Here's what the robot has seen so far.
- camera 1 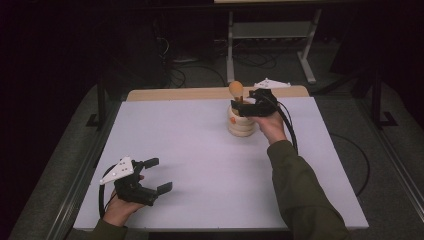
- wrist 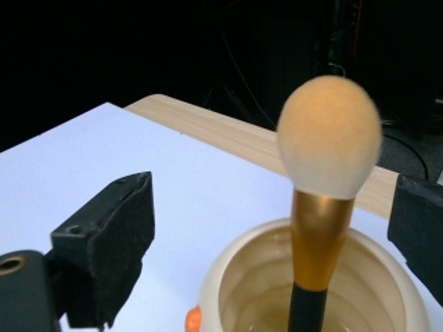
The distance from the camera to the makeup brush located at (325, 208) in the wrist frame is 0.13m.
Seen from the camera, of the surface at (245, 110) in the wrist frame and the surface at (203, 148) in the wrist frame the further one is the surface at (245, 110) in the wrist frame.
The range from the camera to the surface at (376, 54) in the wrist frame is 1.28m.
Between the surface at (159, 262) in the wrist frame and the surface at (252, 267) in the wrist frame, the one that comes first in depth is the surface at (252, 267) in the wrist frame.
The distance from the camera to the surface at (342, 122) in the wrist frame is 0.12m.
